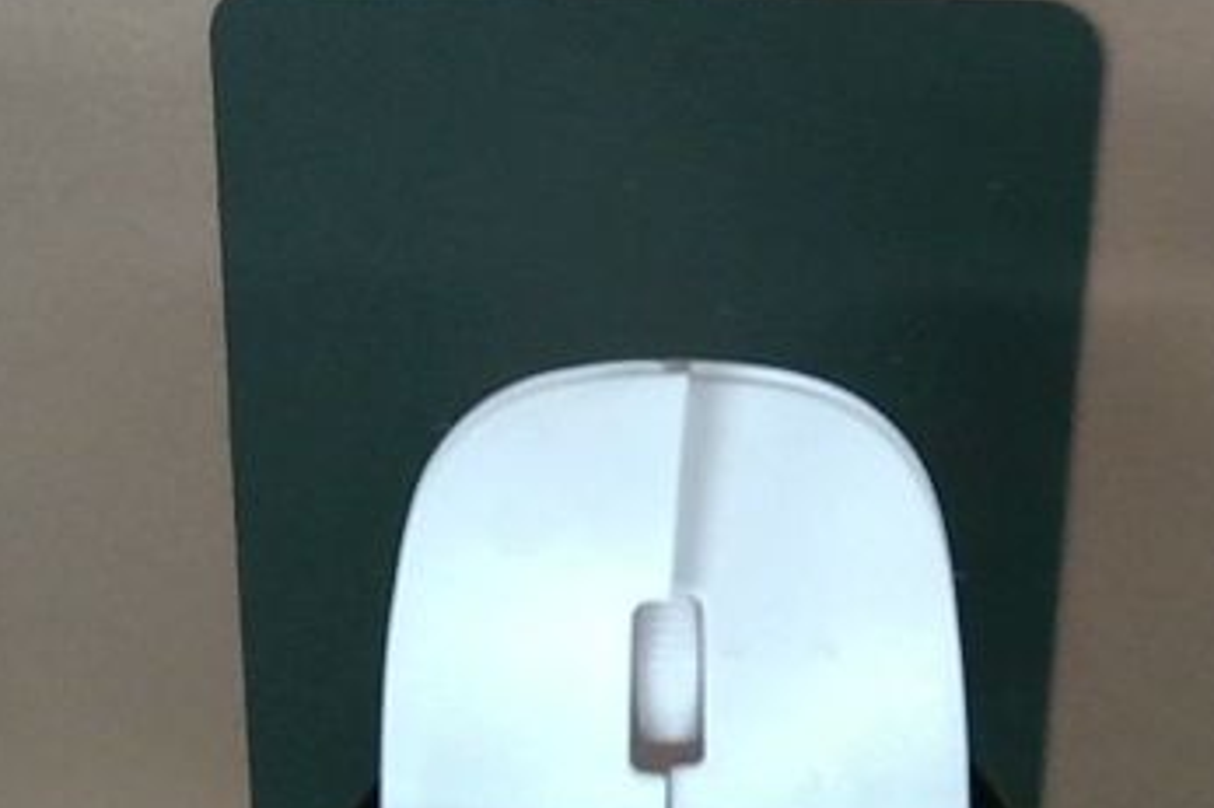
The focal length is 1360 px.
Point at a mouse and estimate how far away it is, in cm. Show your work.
Location: (680, 799)
Endpoints: (383, 771), (967, 771)
Apparent span = 967 - 383 = 584 px
Physical span ~ 5.4 cm
Depth = focal length * physical span / apparent span = 1360 * 5.4 / 584 = 12.6 cm
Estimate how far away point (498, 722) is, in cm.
12.4
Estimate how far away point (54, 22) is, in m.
0.253
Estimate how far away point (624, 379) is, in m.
0.127
